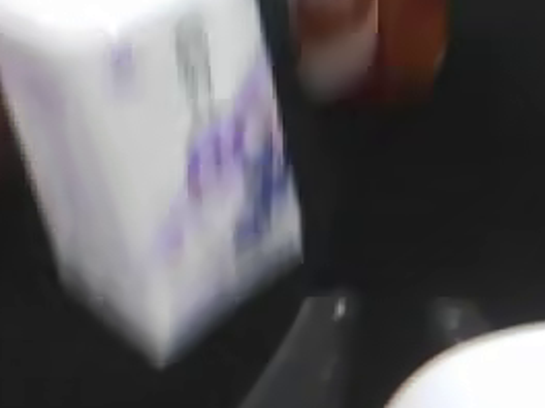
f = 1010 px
### Camera-to-point at 492,77 range?
Options: 348 millimeters | 542 millimeters
348 millimeters

### Find the depth of the point at 473,3.
Options: 206 millimeters | 392 millimeters
392 millimeters

### Give the depth of the point at 420,97 relative to the camera.
Options: 500 millimeters | 345 millimeters | 237 millimeters
345 millimeters

### Depth of the point at 469,62 minus depth of the point at 215,27?
Options: 114 millimeters | 77 millimeters
114 millimeters

### Of the point at 263,252 and the point at 368,126, which lies nearer to the camera?
Options: the point at 368,126 | the point at 263,252
the point at 263,252

### How much is the distance from the point at 473,3 to the point at 263,252?
Options: 353 millimeters | 165 millimeters | 77 millimeters | 757 millimeters
165 millimeters

